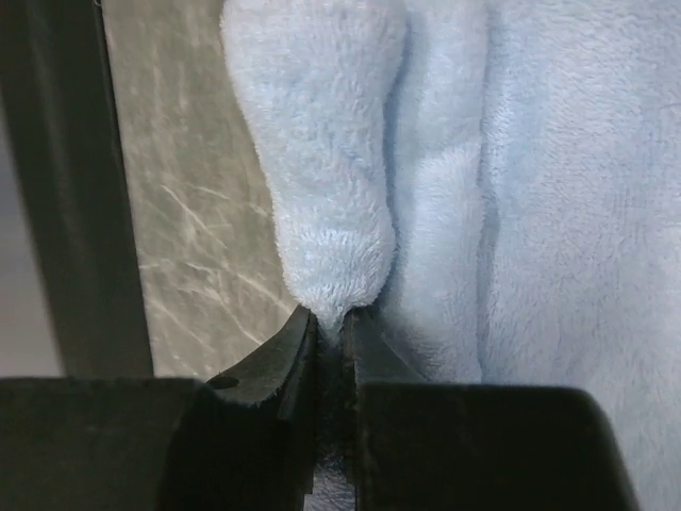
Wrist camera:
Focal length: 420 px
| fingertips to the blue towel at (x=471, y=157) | 7 cm |
